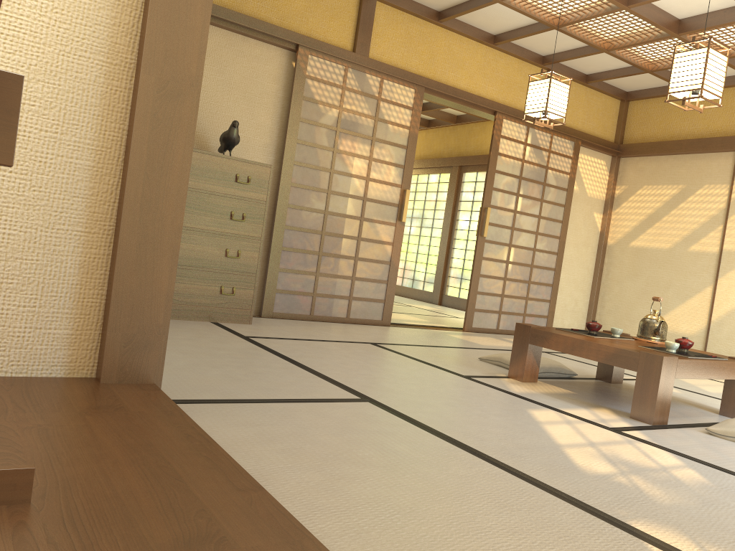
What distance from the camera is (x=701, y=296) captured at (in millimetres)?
6676

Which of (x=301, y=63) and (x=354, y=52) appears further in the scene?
(x=354, y=52)

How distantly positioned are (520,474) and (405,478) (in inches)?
17.3

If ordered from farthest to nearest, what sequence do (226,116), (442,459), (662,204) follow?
(662,204) → (226,116) → (442,459)

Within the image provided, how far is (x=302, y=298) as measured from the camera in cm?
548

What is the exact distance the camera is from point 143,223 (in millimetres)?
1988

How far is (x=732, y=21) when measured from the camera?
5.11 metres

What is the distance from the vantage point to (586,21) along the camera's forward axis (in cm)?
571

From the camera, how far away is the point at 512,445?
2417mm

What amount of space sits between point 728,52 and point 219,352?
3.43 meters

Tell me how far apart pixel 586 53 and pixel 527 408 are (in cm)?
447

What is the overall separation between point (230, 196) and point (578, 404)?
8.85 ft

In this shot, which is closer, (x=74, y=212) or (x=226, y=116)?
(x=74, y=212)

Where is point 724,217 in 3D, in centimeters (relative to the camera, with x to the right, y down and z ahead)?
(368, -60, 656)

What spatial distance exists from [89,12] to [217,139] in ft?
10.4

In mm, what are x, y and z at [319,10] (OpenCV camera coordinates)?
(-410, -2246, 5391)

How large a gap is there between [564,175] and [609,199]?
35.3 inches

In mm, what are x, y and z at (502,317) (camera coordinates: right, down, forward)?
(1439, 449, 6804)

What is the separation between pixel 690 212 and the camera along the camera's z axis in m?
6.87

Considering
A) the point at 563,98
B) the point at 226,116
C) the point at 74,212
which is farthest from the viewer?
the point at 226,116

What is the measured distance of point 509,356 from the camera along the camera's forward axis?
4411 millimetres

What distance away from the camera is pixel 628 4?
5091 mm

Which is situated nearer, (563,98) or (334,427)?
(334,427)
